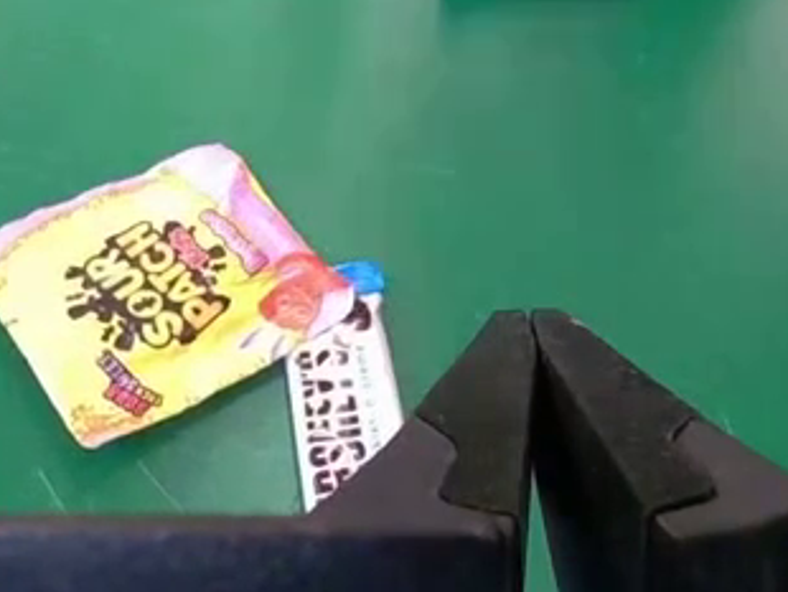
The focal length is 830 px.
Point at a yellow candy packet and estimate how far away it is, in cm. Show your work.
Pixel: (153, 285)
Opposite edges: (24, 353), (285, 222)
Span in the image = √((285 - 24)² + (353 - 222)²) = 292 px
Physical span ≈ 7.6 cm
Depth = focal length × physical span / span in the image = 830 × 7.6 / 292 = 21.6 cm
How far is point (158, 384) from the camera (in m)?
0.205
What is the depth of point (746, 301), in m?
0.286
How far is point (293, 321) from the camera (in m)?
0.226
